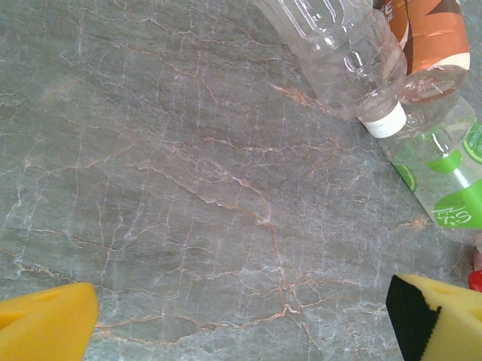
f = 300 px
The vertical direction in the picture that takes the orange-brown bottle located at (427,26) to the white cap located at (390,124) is down.
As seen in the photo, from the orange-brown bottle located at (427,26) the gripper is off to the left.
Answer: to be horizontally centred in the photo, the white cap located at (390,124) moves left.
